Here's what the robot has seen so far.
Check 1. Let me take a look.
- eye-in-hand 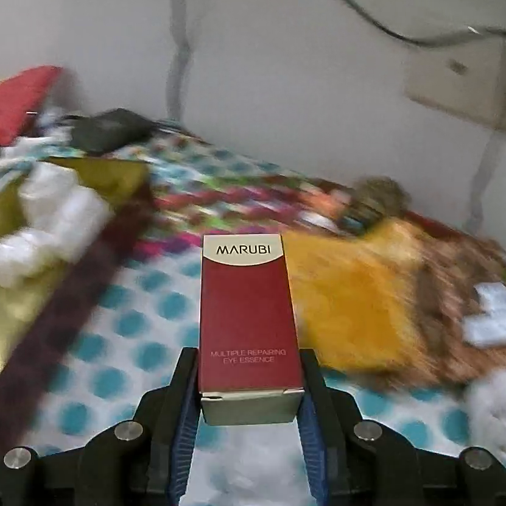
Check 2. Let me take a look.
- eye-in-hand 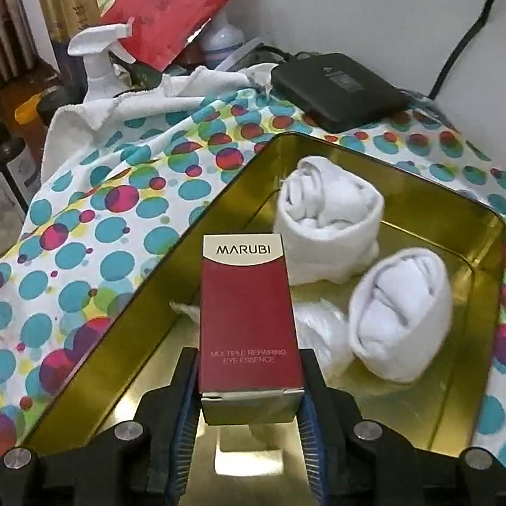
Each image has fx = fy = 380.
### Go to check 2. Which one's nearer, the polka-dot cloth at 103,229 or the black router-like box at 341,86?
the polka-dot cloth

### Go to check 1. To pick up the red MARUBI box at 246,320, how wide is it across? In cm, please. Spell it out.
three centimetres

